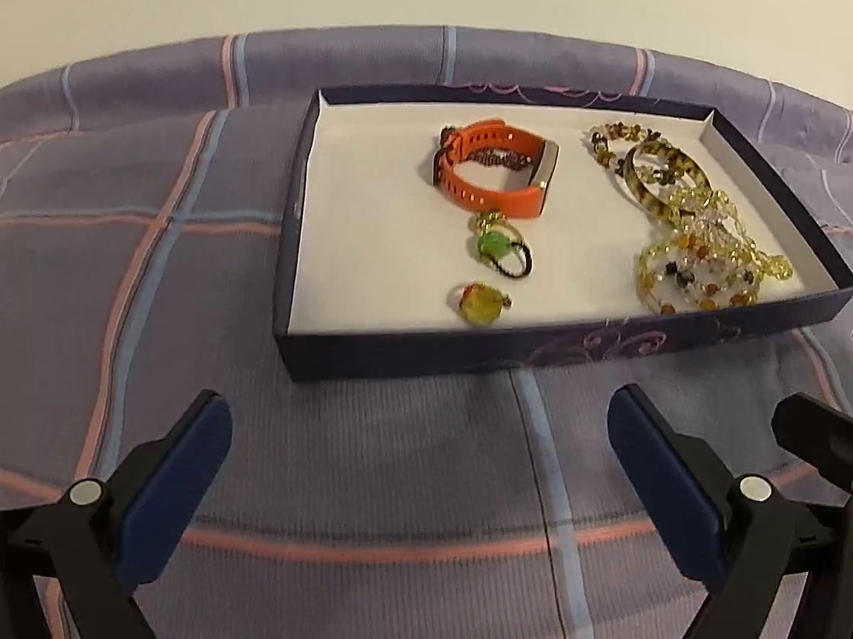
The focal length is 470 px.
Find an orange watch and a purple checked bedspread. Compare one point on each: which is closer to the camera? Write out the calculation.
Orange watch: pixel (463, 144), depth ≈ 25.5 cm
Purple checked bedspread: pixel (442, 560), depth ≈ 12.4 cm
Compare the depths: 12.4 < 25.5
Closer: purple checked bedspread
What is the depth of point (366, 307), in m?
0.193
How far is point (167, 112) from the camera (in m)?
0.331
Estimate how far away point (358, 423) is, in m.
0.157
